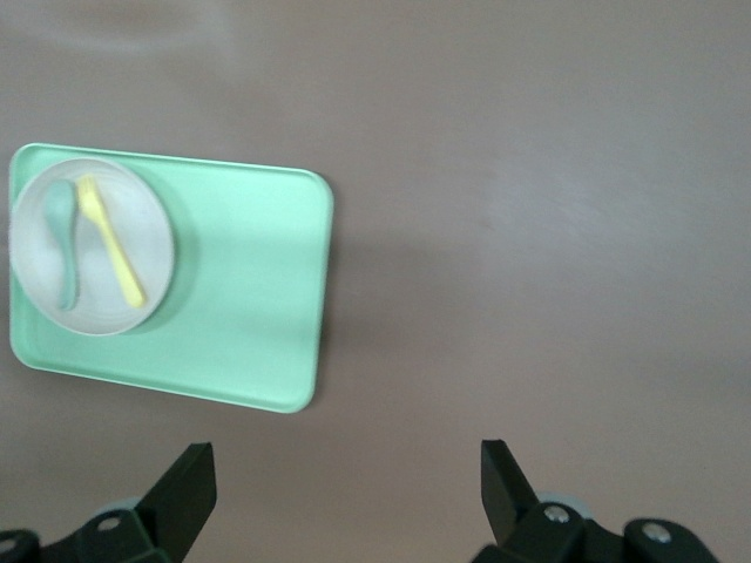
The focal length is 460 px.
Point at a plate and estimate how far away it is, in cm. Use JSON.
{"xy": [41, 229], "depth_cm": 51.2}
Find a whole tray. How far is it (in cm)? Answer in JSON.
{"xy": [235, 305], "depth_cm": 50.5}
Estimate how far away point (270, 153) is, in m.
0.48
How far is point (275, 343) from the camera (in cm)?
50.3
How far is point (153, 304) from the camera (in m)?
0.51
